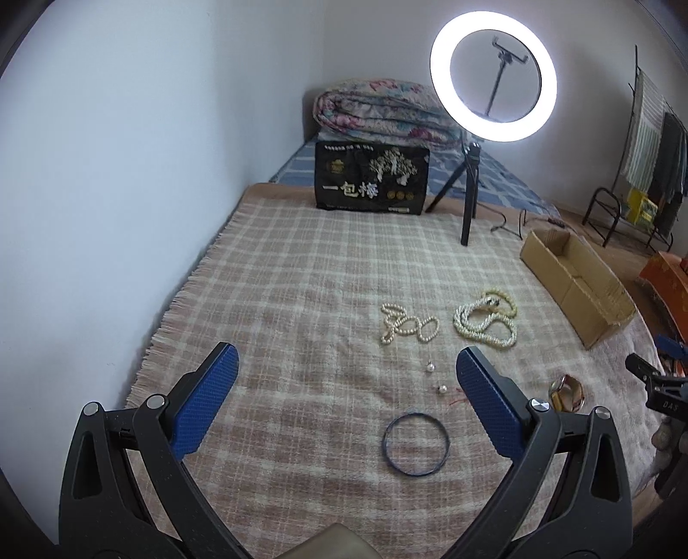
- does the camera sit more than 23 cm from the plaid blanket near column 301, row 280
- Yes
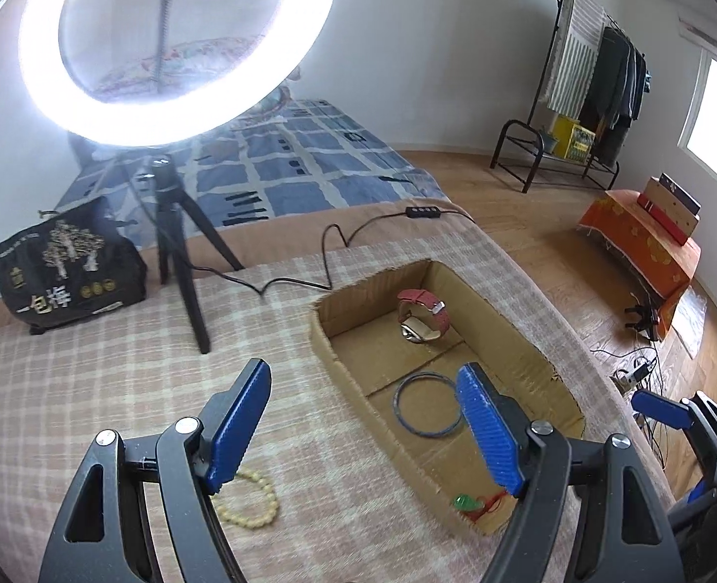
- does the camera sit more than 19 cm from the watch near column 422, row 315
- Yes
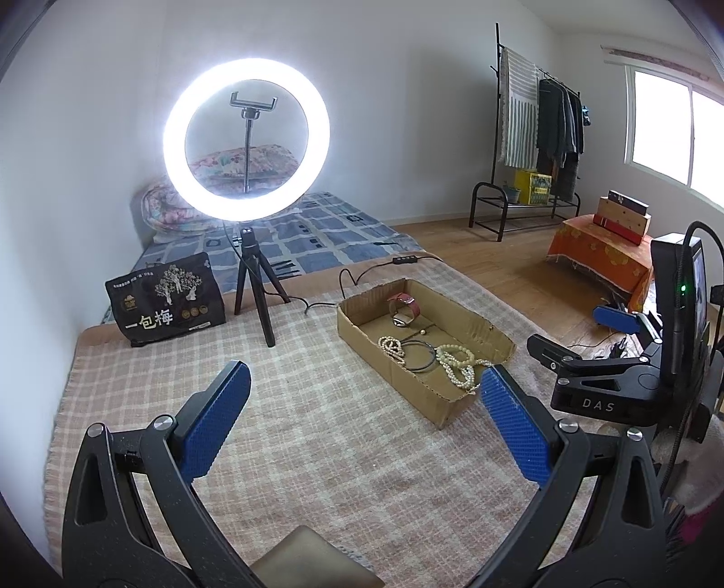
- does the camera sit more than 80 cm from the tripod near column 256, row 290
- No
